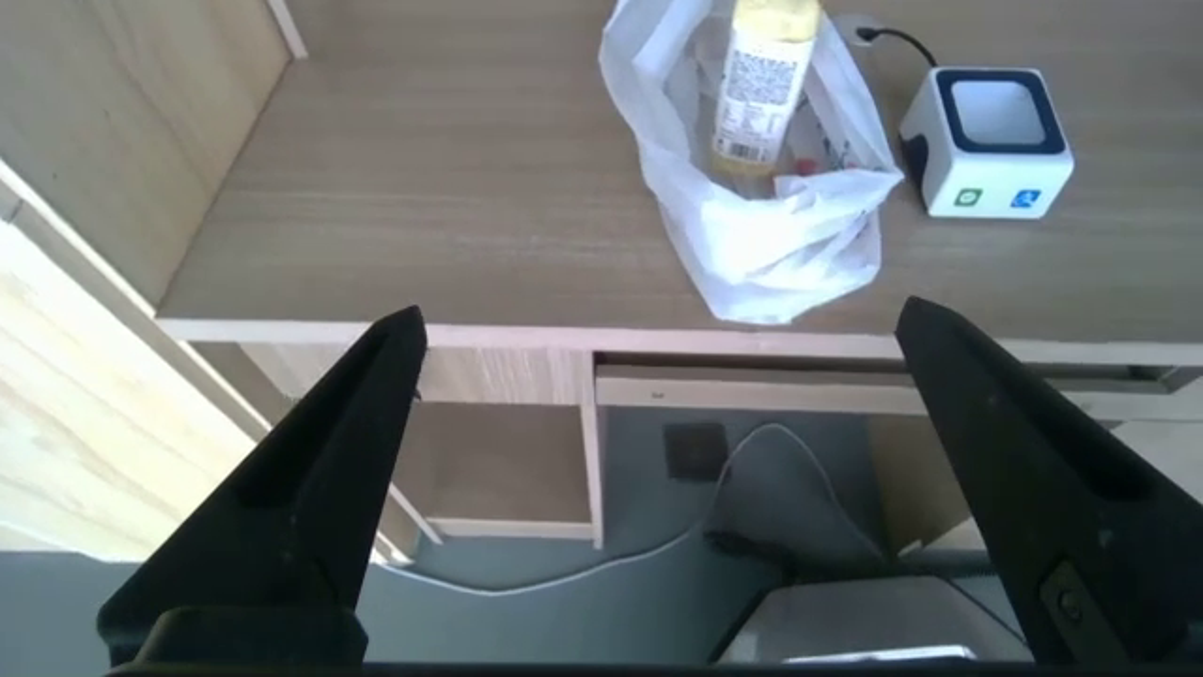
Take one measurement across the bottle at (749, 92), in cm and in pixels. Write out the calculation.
Real span ~ 5.7 cm
Endpoints: (720, 87), (798, 101)
Apparent span = sqrt((798 - 720)**2 + (101 - 87)**2) = 79 px
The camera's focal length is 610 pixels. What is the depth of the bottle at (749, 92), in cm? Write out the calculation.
Depth = focal length * real span / apparent span = 610 * 5.7 / 79 = 44.0 cm
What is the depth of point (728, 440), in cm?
109.5
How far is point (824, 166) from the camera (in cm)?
45.8
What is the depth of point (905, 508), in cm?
94.1
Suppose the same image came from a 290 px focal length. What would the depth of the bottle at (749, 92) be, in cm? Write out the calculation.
Depth = focal length * real span / apparent span = 290 * 5.7 / 79 = 20.9 cm
